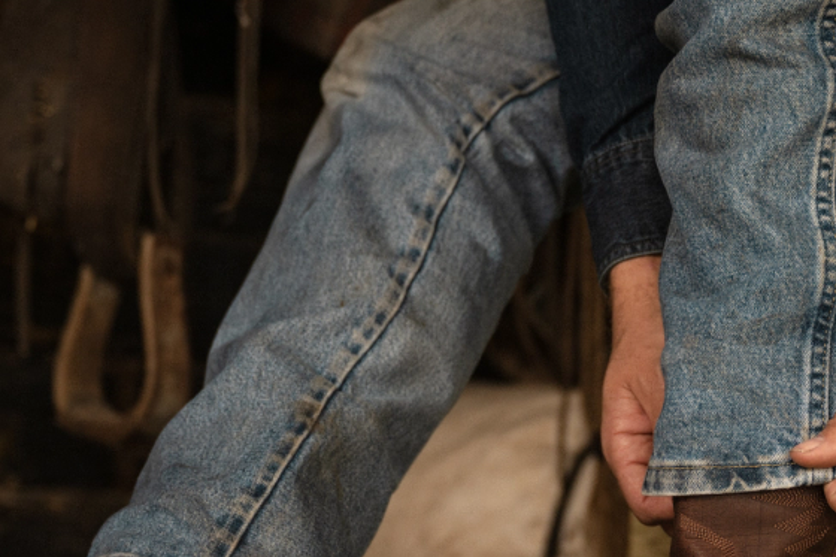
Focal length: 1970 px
* **the faded blue denim leg at (356,314) depth estimate:** 1.2 meters.
* **the stirrup at (93,345) end-to-end length:** 0.2 meters.
* **Euclidean the stirrup at (93,345)–the faded blue denim leg at (356,314):** 0.6 meters.
